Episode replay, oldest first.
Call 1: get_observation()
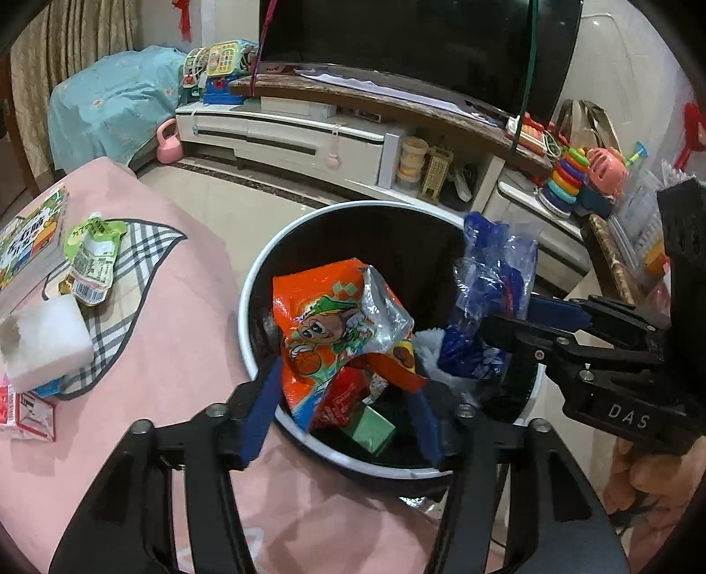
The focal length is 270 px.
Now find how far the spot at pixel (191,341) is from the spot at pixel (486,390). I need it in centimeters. ~19.6 centimeters.
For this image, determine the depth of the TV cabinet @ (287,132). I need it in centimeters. ~91.7 centimeters.
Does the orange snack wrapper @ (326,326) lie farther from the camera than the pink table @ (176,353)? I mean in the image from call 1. Nope.
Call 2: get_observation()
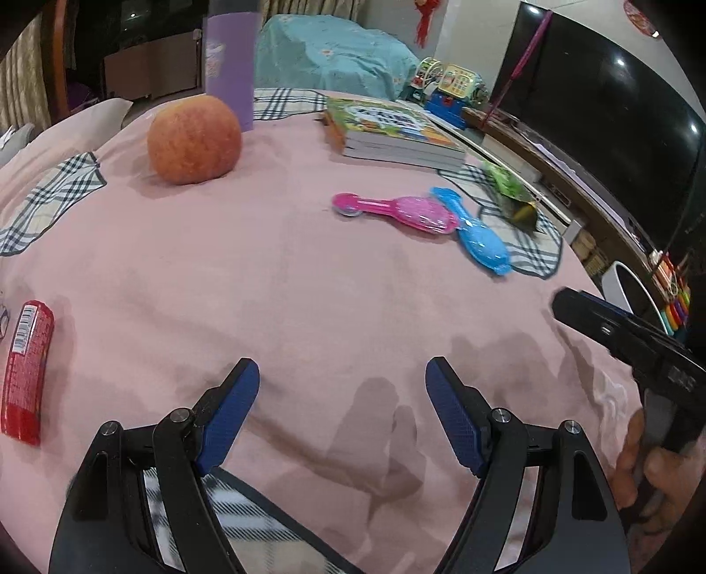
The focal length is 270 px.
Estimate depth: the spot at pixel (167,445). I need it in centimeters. ~5.4 centimeters.
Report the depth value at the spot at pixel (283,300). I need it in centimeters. ~15.1 centimeters.
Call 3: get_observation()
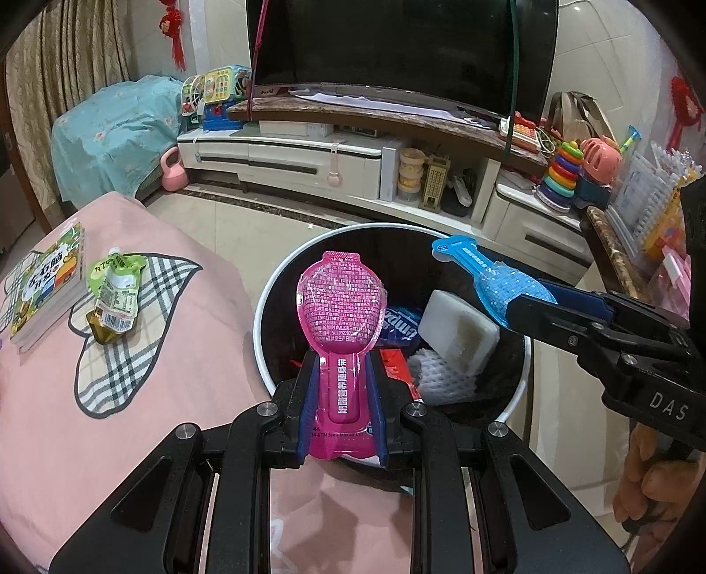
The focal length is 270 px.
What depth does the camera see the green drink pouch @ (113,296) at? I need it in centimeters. ~19.7 centimeters.
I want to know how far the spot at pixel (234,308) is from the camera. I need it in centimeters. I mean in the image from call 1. ~19.6 centimeters.
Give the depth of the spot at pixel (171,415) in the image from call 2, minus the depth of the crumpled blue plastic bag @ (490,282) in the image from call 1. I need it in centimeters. -6.4 centimeters.
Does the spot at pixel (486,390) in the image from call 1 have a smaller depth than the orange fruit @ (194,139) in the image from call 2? Yep.
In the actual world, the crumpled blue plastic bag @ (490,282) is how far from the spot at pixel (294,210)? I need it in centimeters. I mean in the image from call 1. ~96.1 centimeters.
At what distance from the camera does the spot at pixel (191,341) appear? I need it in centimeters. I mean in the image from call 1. ~15.8 centimeters.
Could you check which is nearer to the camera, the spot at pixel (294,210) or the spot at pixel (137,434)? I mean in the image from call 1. The spot at pixel (137,434).
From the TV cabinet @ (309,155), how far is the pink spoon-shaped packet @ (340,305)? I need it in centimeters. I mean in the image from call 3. ~97.7 centimeters.
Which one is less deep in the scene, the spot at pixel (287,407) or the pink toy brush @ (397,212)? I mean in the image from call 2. The spot at pixel (287,407).
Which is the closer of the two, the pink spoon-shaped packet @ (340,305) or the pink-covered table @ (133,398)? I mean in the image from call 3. The pink spoon-shaped packet.
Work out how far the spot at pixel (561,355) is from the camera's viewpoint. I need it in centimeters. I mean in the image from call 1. ~8.3 centimeters.
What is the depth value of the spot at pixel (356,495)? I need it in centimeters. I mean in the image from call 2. ~9.4 centimeters.
